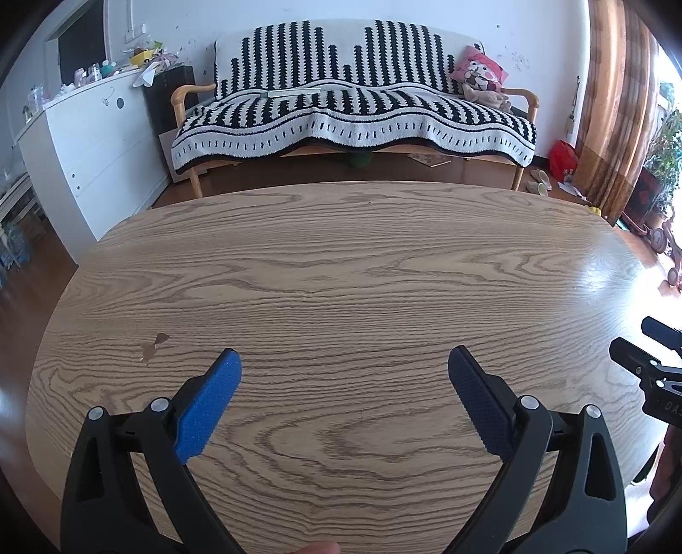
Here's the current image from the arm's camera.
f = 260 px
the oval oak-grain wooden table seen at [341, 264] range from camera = 28.8 centimeters.
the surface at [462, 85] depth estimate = 106.4 centimeters.
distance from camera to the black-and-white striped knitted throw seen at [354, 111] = 83.1 centimeters.
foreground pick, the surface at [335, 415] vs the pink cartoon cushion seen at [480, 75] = The surface at [335, 415].
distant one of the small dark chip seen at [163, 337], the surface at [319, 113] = The surface at [319, 113].
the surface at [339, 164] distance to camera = 145.7 centimeters.
